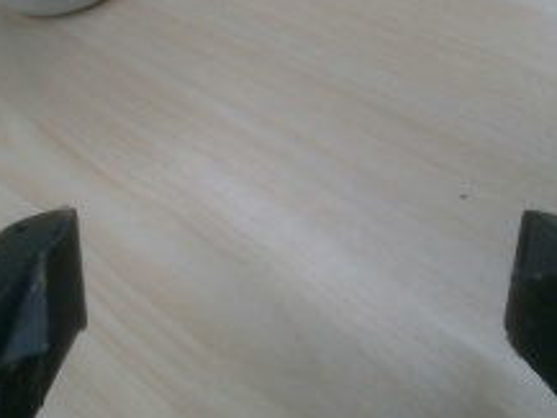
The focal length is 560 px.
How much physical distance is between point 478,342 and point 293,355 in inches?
1.71

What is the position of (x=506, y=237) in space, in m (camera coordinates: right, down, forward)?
(0.057, 0.007, 0.144)

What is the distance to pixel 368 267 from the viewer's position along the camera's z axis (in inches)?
5.74

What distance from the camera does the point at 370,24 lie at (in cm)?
18.4

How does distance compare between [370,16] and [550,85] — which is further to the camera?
[370,16]

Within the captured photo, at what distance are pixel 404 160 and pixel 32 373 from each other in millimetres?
114

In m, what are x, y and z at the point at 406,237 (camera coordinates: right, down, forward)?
(0.033, 0.007, 0.148)

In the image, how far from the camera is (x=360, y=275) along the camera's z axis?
0.145 metres

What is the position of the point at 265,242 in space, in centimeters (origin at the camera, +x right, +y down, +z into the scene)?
(-0.4, 0.9, 15.4)

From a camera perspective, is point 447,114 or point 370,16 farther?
point 370,16

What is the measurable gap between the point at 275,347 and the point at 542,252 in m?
0.071

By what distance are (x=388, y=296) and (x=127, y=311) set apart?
70 millimetres

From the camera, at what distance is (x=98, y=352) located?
0.482 ft

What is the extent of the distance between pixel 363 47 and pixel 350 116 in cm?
2.7

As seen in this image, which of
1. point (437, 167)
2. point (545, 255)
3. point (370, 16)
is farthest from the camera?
point (370, 16)

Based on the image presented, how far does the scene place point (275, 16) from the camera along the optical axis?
193 millimetres

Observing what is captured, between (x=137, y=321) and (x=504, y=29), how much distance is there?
13.9 cm

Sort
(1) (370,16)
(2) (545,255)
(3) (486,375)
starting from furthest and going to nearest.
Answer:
(1) (370,16)
(3) (486,375)
(2) (545,255)

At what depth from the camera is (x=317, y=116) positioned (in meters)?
0.171

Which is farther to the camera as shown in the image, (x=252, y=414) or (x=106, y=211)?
(x=106, y=211)

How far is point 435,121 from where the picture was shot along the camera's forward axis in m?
0.163

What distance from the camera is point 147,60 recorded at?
19.4cm

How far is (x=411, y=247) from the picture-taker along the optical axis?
0.481 feet
